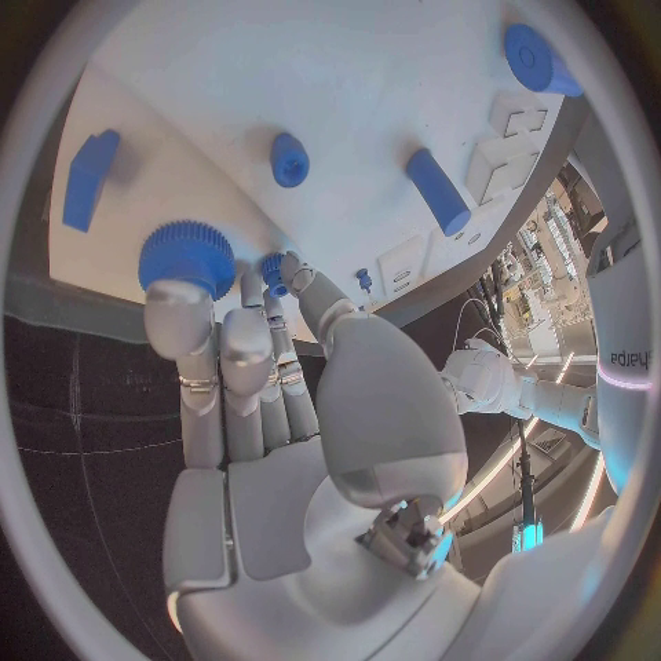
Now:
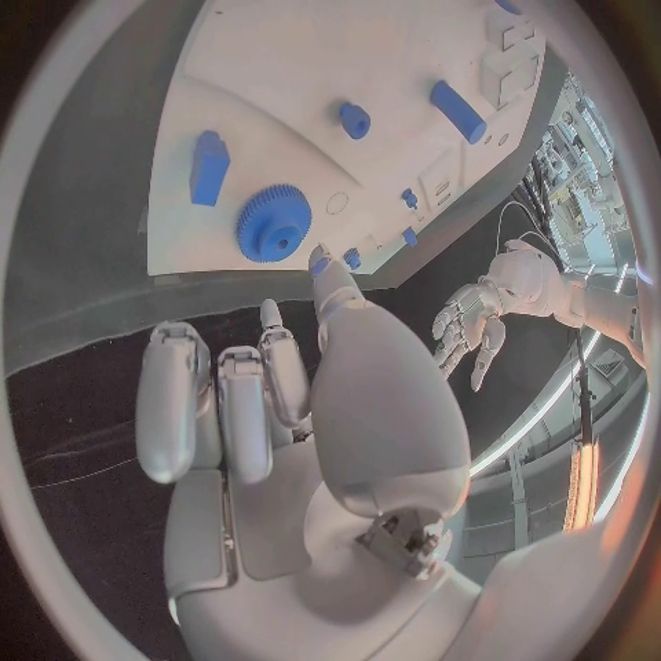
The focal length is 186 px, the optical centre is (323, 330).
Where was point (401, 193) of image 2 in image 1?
[355, 271]
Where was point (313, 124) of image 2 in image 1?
[233, 150]
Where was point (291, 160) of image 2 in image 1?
[211, 195]
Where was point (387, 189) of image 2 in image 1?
[337, 262]
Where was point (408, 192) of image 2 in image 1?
[363, 272]
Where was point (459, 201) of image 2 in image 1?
[416, 291]
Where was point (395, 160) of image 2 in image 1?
[351, 232]
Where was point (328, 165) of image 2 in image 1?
[262, 216]
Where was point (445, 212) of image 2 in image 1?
[400, 299]
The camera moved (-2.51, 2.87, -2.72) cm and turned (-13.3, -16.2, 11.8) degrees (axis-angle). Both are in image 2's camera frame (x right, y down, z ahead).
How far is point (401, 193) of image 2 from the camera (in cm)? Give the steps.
Same point in image 1: (355, 271)
Lens distortion: too large to triangulate
Depth: about 18.9 cm
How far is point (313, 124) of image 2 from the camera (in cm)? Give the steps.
Same point in image 1: (233, 150)
Lens distortion: too large to triangulate
Depth: about 7.5 cm
